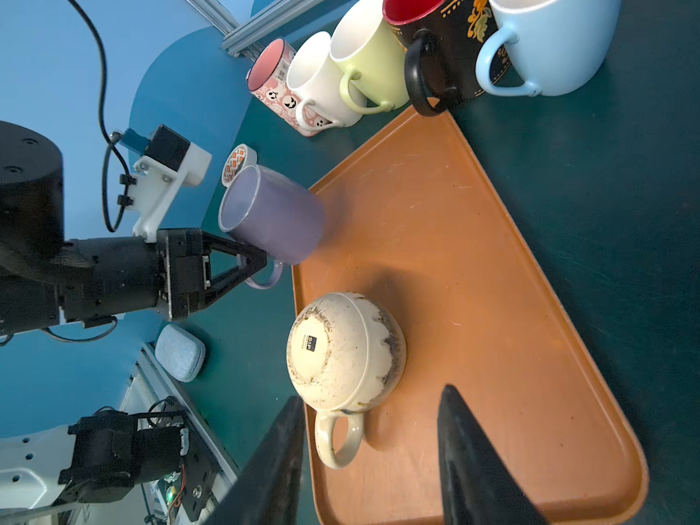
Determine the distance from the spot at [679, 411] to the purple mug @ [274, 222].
32.0 centimeters
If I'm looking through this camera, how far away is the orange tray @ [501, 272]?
25.3 centimeters
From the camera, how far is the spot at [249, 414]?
41.5 centimeters
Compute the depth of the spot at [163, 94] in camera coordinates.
63.3 centimeters
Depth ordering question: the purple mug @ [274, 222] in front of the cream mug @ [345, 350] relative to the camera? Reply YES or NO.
NO
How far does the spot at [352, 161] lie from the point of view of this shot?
40.7 centimeters
